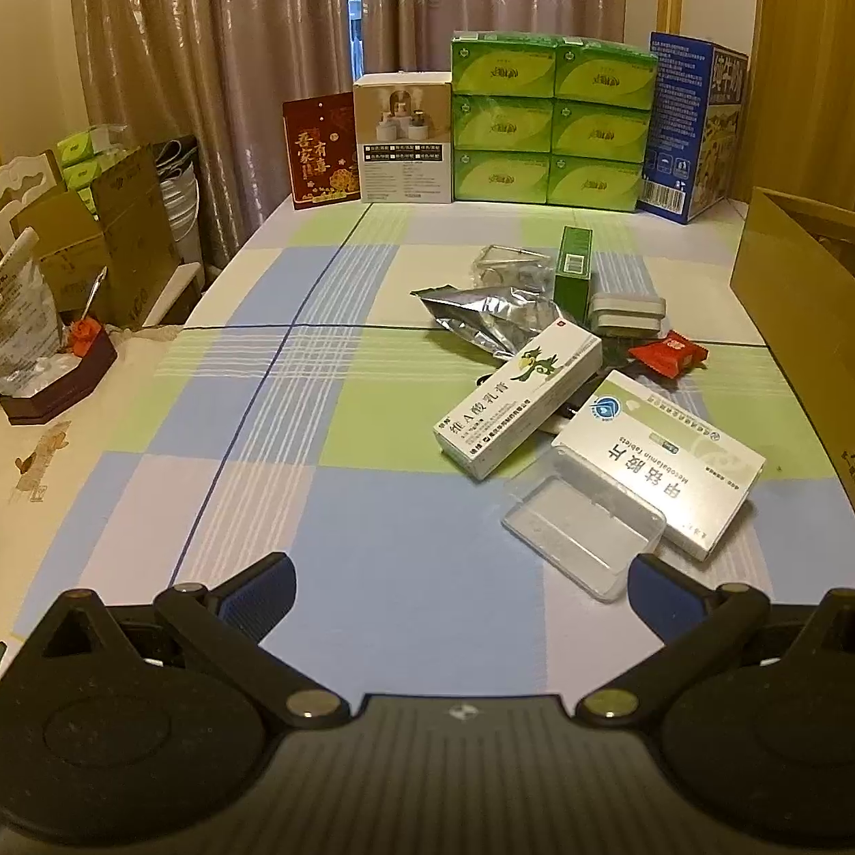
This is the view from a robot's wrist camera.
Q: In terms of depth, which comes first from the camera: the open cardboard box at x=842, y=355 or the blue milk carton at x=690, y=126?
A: open cardboard box
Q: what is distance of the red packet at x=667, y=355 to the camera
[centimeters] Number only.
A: 38.8
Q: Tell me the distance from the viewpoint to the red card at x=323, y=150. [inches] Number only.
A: 23.5
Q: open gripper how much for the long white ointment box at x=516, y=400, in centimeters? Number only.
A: 4.5
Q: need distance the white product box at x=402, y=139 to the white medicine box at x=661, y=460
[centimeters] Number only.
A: 54.6
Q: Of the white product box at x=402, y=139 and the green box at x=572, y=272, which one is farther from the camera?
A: white product box
